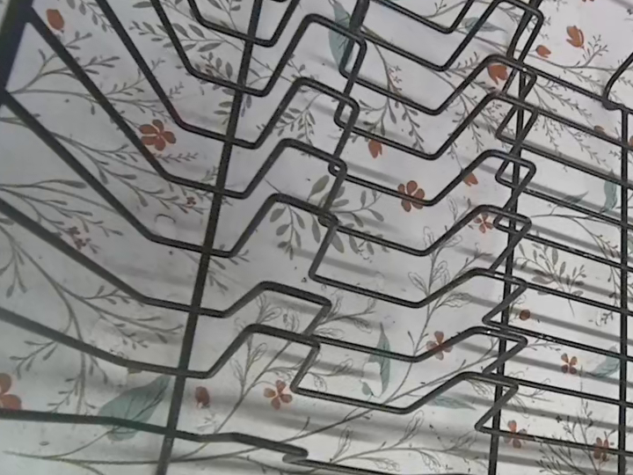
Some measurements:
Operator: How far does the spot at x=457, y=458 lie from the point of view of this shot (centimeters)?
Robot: Roughly 28.1 cm.
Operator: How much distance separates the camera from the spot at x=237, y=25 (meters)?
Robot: Roughly 0.333 m.
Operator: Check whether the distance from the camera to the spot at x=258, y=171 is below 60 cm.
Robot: Yes.
